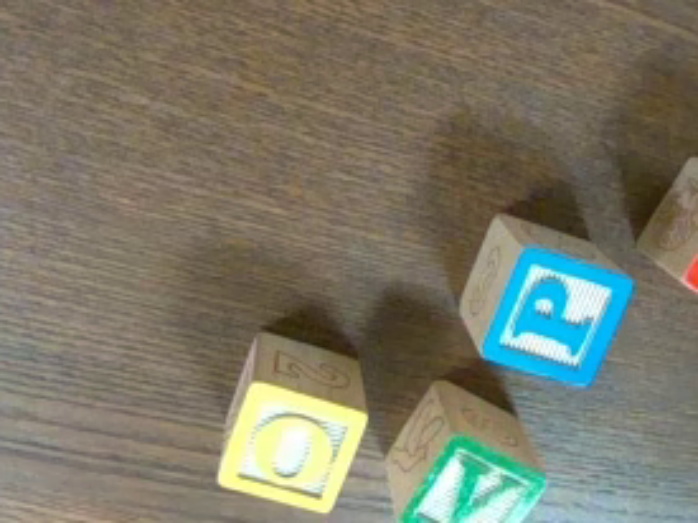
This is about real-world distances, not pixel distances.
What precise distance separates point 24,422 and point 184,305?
0.057 metres

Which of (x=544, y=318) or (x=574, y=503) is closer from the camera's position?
(x=544, y=318)

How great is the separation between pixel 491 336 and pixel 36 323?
121 millimetres

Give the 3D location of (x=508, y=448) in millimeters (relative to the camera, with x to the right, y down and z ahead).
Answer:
(42, 49, 219)

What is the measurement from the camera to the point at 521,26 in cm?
20.7

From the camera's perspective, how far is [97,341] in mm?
229

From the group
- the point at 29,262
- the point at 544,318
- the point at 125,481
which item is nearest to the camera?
the point at 544,318

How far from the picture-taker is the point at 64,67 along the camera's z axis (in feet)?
0.673

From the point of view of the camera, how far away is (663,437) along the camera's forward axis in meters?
0.248

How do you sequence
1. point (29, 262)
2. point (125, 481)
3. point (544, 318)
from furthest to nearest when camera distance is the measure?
point (125, 481)
point (29, 262)
point (544, 318)

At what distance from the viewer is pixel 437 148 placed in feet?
0.710

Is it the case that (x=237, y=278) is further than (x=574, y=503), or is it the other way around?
(x=574, y=503)

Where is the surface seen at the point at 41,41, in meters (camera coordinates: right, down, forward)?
(-0.075, -0.054, 0.203)

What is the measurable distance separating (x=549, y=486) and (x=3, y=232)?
0.171 m

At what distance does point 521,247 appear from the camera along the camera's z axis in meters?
0.195

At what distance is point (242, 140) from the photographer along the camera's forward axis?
21.3 centimetres

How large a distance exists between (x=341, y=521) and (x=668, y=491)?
0.101 metres

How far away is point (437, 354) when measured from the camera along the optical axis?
0.235m

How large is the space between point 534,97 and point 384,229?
0.053 meters

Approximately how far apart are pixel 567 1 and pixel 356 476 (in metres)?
0.146

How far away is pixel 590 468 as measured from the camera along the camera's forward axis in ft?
0.818

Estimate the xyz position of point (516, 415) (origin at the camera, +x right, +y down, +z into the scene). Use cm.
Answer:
(4.9, 4.5, 24.2)

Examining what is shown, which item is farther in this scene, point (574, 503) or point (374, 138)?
point (574, 503)
